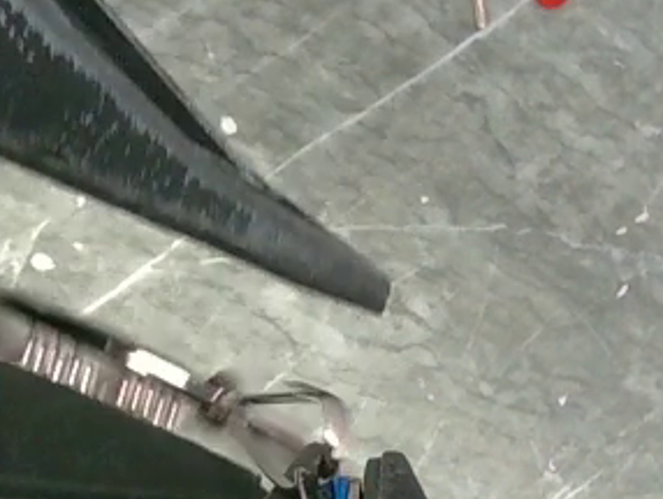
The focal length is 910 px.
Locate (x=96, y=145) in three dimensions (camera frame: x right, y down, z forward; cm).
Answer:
(-2.5, -1.1, 9.9)

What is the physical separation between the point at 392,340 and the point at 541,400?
3.70 inches

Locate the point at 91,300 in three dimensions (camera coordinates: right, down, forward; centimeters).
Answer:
(-9.7, 2.1, 37.9)

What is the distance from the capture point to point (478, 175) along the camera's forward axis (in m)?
0.441

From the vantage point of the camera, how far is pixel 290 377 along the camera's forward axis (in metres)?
0.413

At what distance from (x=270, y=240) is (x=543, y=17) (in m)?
0.364

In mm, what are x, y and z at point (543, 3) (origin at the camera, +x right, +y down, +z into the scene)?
(102, -117, 445)

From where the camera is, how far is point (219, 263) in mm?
398

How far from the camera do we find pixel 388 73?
420 mm

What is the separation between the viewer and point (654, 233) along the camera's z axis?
0.483m

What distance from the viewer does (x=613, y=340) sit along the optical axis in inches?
18.86

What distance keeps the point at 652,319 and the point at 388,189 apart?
0.174 meters

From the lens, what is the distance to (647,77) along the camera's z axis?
1.551 feet

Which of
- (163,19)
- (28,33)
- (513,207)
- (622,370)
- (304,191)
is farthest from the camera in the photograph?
(622,370)

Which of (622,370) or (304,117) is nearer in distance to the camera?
(304,117)

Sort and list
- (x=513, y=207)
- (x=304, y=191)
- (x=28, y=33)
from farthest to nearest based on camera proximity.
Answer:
(x=513, y=207)
(x=304, y=191)
(x=28, y=33)

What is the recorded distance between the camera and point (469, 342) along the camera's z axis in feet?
1.464

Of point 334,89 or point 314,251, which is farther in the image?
point 334,89

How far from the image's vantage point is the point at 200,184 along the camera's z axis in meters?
0.109

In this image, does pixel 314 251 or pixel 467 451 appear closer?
pixel 314 251

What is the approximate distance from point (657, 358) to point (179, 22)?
303 millimetres

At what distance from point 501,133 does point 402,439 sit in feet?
0.510

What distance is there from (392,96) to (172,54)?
0.099 metres
